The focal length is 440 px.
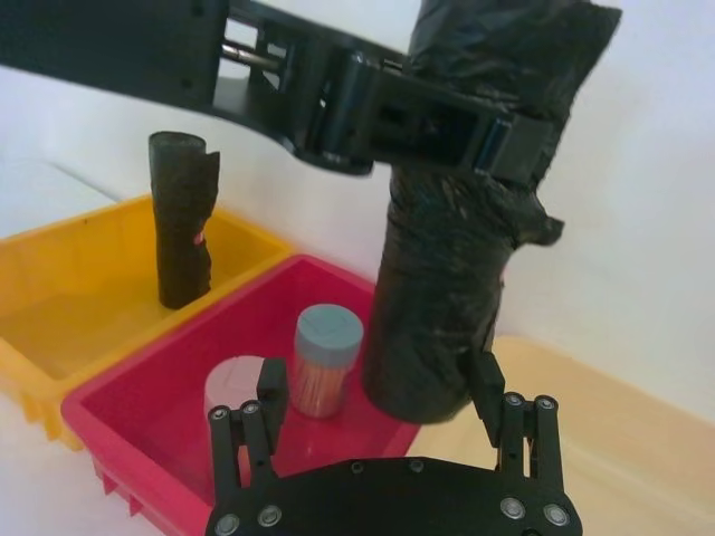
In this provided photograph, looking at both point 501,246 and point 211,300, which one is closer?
point 501,246

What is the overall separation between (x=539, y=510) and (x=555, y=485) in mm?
19

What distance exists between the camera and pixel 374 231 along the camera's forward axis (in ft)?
1.415

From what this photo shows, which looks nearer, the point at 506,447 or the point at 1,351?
the point at 506,447

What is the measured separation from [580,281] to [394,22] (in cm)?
25.1

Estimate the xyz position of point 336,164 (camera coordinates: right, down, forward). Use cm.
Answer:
(-0.6, -2.5, 10.7)

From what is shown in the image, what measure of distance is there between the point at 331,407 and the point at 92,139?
1.537ft

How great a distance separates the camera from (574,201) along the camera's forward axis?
12.71 inches

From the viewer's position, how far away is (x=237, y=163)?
473 millimetres

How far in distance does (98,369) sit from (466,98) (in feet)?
0.858

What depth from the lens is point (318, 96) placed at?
0.101 metres

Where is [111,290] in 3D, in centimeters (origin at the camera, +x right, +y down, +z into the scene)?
(-23.8, 2.2, 41.8)

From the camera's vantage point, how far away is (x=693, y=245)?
11.47 inches

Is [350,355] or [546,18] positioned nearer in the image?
[546,18]

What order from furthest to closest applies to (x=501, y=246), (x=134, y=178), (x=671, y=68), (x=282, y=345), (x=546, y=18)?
1. (x=134, y=178)
2. (x=282, y=345)
3. (x=671, y=68)
4. (x=501, y=246)
5. (x=546, y=18)

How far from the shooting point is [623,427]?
360 millimetres

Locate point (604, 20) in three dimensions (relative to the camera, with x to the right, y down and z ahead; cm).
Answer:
(6.3, -6.3, 11.1)

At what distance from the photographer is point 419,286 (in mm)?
151

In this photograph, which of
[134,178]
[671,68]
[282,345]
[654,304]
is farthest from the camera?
[134,178]

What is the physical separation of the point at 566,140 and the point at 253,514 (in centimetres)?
31.1

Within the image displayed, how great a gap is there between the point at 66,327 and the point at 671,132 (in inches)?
18.90

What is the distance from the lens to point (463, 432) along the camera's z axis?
0.364 metres

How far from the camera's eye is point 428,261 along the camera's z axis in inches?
5.75
